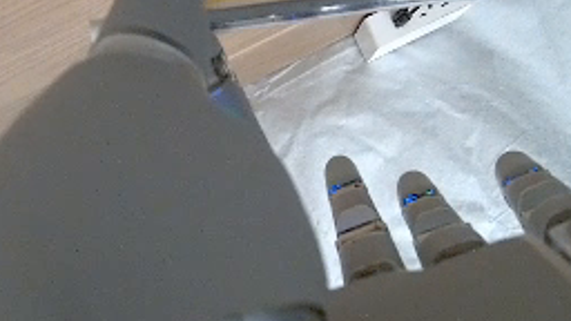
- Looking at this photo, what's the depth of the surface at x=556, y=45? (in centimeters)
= 72.7
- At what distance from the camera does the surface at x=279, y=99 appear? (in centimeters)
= 71.4
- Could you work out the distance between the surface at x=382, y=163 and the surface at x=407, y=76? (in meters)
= 0.124
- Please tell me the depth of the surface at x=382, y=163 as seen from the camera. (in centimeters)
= 70.2
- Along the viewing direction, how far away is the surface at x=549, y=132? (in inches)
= 28.4
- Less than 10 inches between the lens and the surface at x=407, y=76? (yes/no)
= no
